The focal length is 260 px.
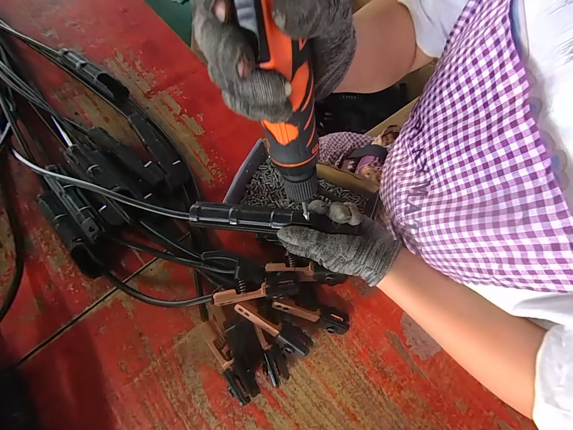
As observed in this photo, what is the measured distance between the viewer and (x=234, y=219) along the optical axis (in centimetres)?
30.9

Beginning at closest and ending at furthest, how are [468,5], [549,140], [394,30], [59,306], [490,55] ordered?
[549,140], [490,55], [468,5], [394,30], [59,306]

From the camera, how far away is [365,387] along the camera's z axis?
1.109 feet

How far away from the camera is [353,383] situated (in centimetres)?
34.0

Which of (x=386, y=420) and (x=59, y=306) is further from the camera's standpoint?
(x=59, y=306)

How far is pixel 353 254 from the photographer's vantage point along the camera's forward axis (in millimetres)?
265

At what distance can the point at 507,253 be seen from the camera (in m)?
0.184

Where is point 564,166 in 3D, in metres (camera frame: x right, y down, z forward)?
(0.180, -0.031, 0.167)

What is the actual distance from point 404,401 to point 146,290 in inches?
14.93

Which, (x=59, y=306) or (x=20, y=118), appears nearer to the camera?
(x=59, y=306)

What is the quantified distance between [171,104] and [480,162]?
0.480 meters

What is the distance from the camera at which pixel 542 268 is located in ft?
0.551

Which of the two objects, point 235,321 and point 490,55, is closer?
point 490,55

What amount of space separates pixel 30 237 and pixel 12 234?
28mm

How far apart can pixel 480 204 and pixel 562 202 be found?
49mm

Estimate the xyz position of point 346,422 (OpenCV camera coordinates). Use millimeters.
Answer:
(75, 262, 326)

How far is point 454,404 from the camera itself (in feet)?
1.092

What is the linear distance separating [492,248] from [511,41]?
14.4 centimetres

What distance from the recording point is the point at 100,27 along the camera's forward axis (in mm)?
531

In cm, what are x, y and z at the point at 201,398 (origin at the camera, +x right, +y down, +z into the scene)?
(-11.0, 23.8, 33.5)

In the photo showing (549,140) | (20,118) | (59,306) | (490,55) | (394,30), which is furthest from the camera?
(20,118)

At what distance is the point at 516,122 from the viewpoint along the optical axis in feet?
0.570

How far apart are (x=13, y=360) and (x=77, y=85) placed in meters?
0.454
